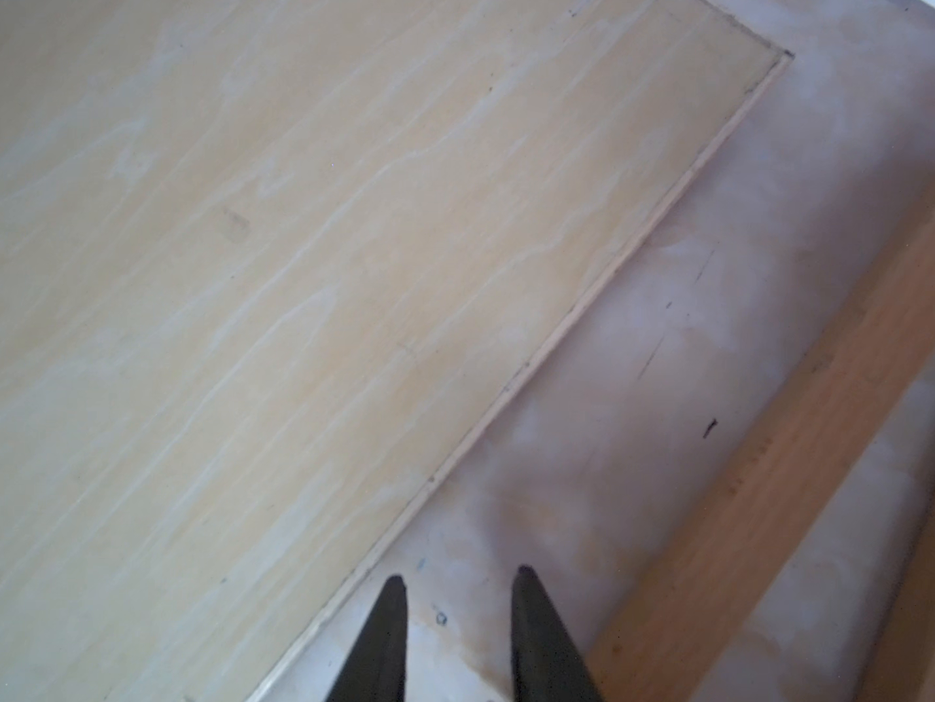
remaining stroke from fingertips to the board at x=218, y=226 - 8.0 centimetres.
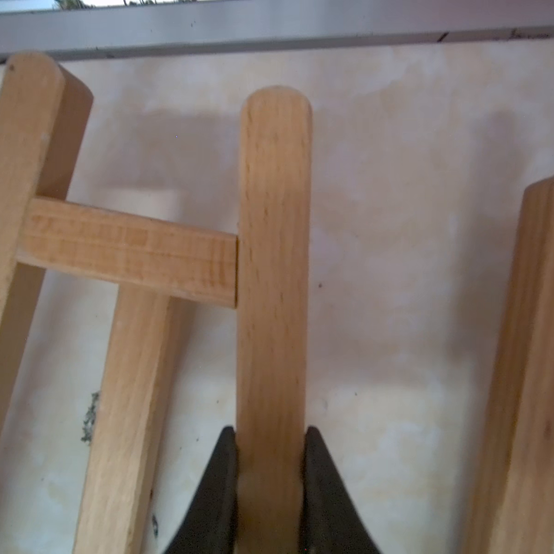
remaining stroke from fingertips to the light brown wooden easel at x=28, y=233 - 2.4 centimetres.
